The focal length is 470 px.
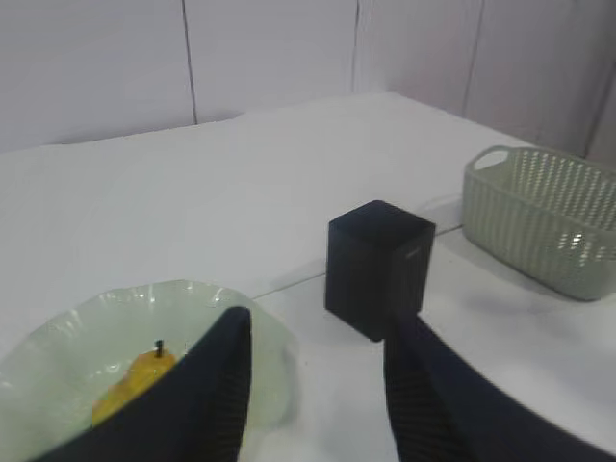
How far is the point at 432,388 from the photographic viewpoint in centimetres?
8.2

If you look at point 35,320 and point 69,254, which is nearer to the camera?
point 35,320

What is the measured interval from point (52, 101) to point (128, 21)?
0.631 ft

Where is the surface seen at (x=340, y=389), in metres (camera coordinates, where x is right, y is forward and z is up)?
(0.027, 0.402, -0.147)

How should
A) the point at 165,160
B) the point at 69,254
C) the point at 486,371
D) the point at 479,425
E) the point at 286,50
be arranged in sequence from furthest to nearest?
1. the point at 286,50
2. the point at 165,160
3. the point at 69,254
4. the point at 486,371
5. the point at 479,425

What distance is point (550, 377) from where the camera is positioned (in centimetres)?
41.6

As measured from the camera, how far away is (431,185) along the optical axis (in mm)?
745

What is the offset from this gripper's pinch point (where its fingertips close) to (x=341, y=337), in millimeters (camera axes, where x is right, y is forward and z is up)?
(29, 334, -85)

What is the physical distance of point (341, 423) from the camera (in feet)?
1.225

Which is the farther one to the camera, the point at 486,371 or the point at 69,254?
the point at 69,254

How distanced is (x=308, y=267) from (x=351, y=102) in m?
0.669

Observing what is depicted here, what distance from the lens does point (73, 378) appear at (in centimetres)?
38.7

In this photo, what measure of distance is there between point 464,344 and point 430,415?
1.310 ft

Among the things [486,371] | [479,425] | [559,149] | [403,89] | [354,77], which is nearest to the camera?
[479,425]

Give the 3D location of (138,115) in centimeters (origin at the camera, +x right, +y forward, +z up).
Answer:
(-33.0, 92.1, 19.4)

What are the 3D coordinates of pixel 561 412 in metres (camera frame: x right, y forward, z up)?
(0.203, 0.384, -0.159)

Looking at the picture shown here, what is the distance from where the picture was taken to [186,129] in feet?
3.149

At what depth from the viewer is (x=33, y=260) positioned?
561 millimetres

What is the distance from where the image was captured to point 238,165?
2.653 feet

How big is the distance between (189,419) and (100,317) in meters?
0.379

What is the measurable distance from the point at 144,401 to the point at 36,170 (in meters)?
0.828

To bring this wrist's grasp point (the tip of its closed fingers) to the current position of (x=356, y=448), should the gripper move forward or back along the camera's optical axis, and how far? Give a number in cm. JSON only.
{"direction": "forward", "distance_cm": 23.4}

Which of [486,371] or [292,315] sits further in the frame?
[292,315]

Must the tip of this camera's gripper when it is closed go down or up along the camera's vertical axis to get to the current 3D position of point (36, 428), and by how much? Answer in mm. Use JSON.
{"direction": "down", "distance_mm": 123}

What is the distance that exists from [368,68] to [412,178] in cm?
47.5

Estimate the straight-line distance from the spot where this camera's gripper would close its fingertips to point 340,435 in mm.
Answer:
279

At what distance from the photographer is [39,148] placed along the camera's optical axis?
0.866 metres
